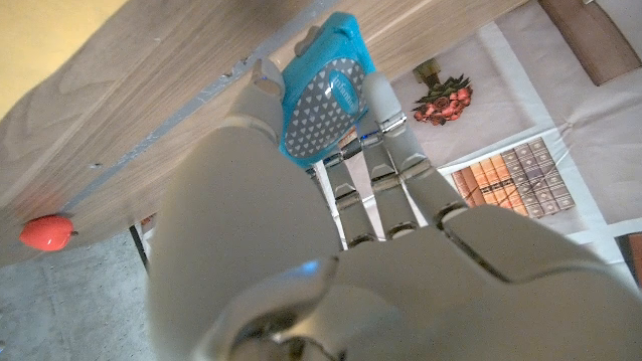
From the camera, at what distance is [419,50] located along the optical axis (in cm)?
38.2

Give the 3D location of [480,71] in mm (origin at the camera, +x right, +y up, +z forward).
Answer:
(261, 164, 377)

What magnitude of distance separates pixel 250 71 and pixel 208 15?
0.08 m

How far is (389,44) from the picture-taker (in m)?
0.33

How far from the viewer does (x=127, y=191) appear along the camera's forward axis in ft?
1.42

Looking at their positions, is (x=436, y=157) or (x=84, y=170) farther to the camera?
(x=436, y=157)

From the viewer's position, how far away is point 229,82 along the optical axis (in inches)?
10.20

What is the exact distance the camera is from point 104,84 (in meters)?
0.19

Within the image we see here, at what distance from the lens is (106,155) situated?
287 mm

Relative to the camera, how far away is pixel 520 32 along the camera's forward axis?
1.171ft

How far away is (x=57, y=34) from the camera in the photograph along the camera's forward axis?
0.464 ft

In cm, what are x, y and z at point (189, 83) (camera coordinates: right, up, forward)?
(-13.7, 9.3, 23.3)

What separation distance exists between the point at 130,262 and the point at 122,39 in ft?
3.10

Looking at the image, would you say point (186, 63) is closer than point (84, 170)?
Yes

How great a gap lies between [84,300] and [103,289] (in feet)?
0.16

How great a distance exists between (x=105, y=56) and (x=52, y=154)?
0.544ft

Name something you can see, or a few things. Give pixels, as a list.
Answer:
- small red cap [47, 232]

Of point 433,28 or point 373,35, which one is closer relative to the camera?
point 373,35
